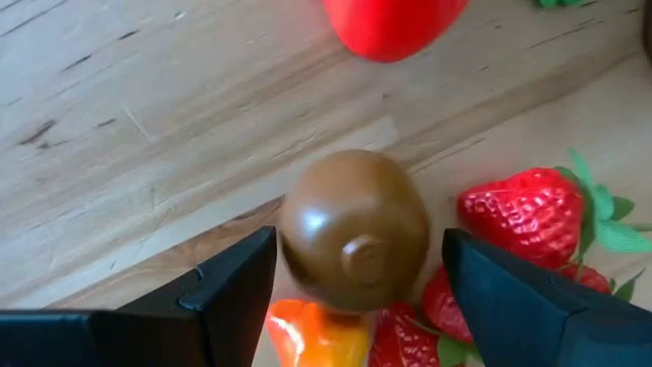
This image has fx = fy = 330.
Which way, leftward or rightward in the camera's view, must the red fruit at [520, 212] be slid to knock into the brown ball-shaped fruit at [354, 229]?
=> Leftward.
With image x growing to the right, if the target is the red fruit at [520, 212] and the gripper is at the brown ball-shaped fruit at [354, 229], is the error (target x minus gripper x) negative or positive?
=> Positive.
